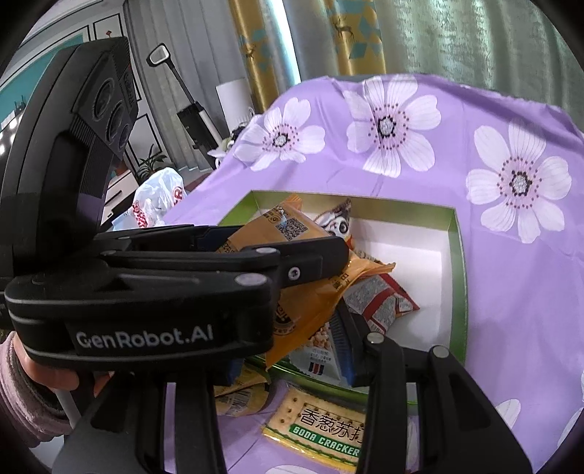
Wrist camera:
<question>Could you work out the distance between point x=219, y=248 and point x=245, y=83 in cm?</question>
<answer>113.6 centimetres.</answer>
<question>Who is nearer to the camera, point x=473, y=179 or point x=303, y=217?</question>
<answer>Point x=303, y=217.</answer>
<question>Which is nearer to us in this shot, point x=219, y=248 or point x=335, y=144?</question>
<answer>Point x=219, y=248.</answer>
